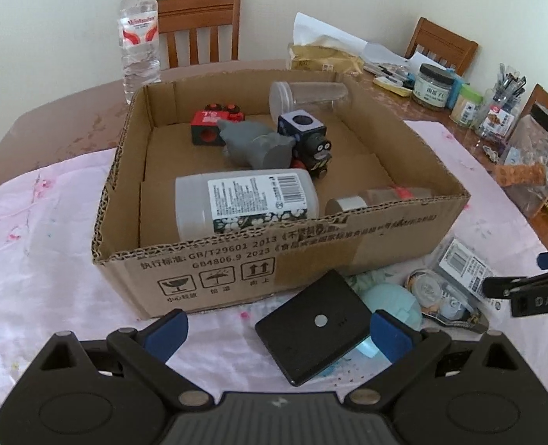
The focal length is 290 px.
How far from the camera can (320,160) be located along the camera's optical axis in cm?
24.2

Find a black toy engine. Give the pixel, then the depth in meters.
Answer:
[316, 153], 0.235 meters

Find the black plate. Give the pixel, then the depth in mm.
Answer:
(314, 325), 172 mm

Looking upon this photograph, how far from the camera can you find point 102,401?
4.9 centimetres

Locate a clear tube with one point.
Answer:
(306, 97)

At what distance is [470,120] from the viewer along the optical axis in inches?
17.10

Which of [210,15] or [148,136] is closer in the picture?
[148,136]

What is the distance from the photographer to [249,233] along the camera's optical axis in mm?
142

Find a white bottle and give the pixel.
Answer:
(244,204)

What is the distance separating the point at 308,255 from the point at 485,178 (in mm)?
338

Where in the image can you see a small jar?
(376,200)

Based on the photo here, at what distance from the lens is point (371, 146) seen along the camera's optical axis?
0.305 meters

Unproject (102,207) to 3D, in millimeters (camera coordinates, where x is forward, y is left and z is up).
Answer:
(147, 99, 10)

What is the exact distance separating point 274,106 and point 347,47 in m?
0.227

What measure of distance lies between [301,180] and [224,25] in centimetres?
110.9

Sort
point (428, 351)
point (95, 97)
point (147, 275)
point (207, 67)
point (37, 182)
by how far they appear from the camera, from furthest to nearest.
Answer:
point (207, 67)
point (95, 97)
point (37, 182)
point (147, 275)
point (428, 351)

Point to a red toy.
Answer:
(209, 128)

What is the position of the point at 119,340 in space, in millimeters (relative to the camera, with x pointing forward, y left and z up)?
(80, 51, -38)

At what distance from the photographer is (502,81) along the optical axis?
1.152 feet

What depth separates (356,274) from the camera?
22.1cm

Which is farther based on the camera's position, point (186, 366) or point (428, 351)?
point (186, 366)

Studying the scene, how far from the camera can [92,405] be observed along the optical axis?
0.152ft

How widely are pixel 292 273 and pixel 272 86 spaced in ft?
0.759
